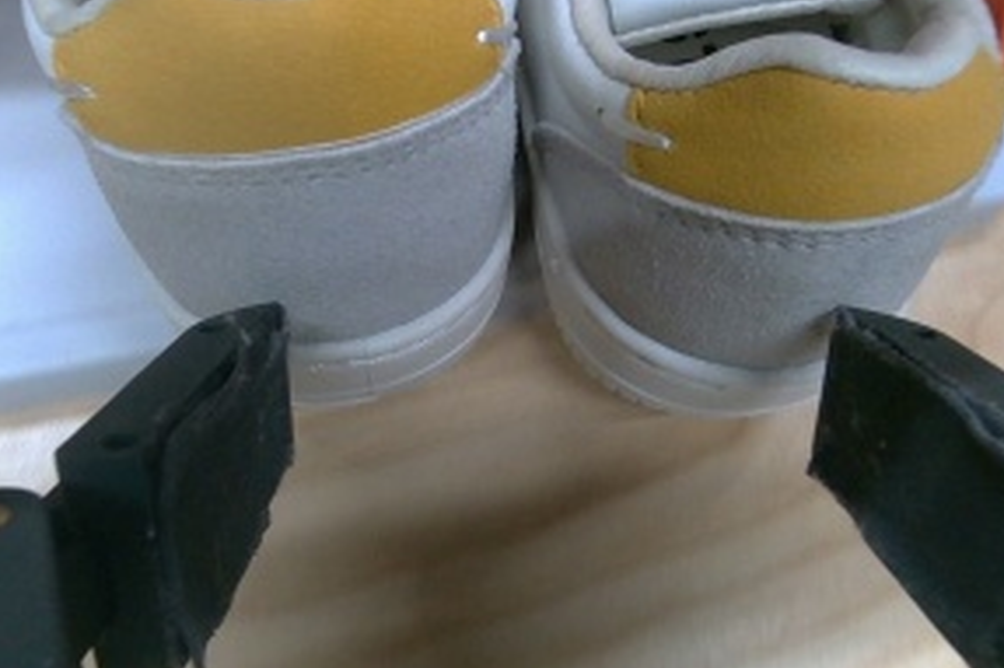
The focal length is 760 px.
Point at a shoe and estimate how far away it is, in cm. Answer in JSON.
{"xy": [274, 40], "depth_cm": 6.7}
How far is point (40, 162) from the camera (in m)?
0.146
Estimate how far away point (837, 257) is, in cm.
8.4
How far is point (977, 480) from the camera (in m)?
0.069
